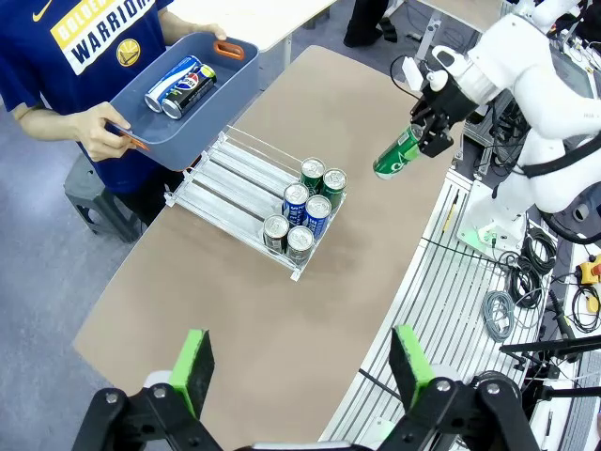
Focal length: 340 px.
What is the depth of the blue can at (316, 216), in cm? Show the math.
Physical span ≈ 4.5 cm
Opposite edges: (306, 213), (327, 220)
Span in the image = √((327 − 306)² + (220 − 213)²) = 22 px
Distance from the camera = focal length × physical span ÷ span in the image = 340 × 4.5 ÷ 22 = 69.5 cm
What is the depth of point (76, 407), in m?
1.291
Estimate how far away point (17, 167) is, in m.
1.789
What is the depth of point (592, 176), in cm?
52.8
